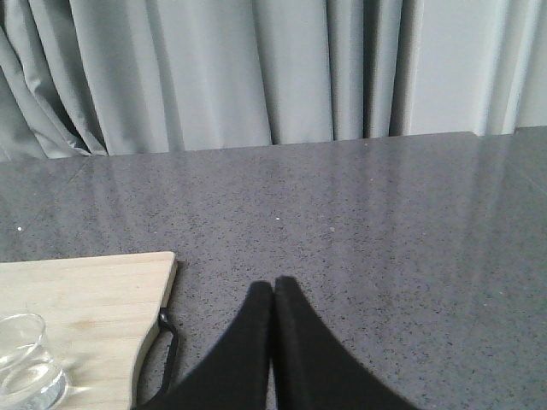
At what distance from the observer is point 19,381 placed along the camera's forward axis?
0.318m

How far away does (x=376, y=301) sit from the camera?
0.400 metres

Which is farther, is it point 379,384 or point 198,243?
point 198,243

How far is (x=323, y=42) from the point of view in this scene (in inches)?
26.17

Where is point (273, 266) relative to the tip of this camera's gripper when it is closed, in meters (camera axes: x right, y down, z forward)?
(-0.004, 0.045, 0.336)

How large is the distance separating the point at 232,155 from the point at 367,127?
0.816 ft

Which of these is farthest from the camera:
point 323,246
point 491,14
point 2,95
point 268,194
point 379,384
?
point 2,95

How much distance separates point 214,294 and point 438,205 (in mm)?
309

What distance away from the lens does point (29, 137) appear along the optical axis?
74.7 cm

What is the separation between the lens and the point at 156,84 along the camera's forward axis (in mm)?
720

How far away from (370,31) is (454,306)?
0.470 metres

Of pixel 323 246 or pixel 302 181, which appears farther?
pixel 302 181

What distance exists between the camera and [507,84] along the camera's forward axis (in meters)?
0.686

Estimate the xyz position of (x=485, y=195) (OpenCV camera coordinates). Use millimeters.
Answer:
(277, -1, 558)

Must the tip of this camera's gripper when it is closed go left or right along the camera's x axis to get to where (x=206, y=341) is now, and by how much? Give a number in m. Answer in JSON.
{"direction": "left", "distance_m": 0.062}

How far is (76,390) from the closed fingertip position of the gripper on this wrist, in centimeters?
27.0

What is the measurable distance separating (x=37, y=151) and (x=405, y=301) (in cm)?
68.4

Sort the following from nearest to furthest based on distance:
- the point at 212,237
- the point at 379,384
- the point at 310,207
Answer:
1. the point at 379,384
2. the point at 212,237
3. the point at 310,207

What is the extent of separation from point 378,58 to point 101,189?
0.486 m

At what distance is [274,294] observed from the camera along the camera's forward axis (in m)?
0.103

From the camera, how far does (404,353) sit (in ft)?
1.135

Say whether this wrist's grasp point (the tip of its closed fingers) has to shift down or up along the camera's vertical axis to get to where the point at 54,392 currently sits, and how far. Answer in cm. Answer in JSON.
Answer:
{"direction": "down", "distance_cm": 11.2}

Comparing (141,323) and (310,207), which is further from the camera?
(310,207)

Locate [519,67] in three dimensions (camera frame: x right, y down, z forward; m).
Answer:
(0.383, -0.203, 0.667)

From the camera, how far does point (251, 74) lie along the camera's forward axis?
0.695 meters

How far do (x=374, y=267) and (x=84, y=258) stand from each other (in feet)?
1.028

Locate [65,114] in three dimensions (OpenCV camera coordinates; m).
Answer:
(-0.357, -0.139, 0.713)
